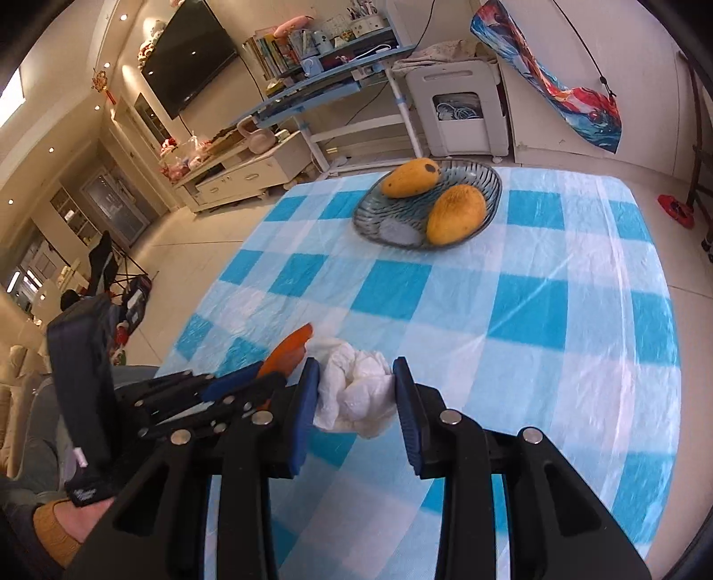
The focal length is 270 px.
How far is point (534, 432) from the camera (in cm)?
6.0
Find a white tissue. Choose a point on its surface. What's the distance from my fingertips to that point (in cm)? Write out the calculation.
Where the fingertips would meet: pixel (358, 374), depth ≈ 12.9 cm
White tissue: pixel (355, 391), depth ≈ 9.5 cm
Ahead = object depth - fingertip depth = 9.5 - 12.9 = -3.4 cm
Right of the fingertips ≈ -0.2 cm
Down from the fingertips ≈ -0.3 cm
Straight-line distance = sqrt(ahead^2 + right^2 + down^2) = sqrt((-3.4)^2 + (-0.2)^2 + (-0.3)^2) = 3.4 cm
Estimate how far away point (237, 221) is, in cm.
167.7
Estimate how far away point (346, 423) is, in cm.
9.8
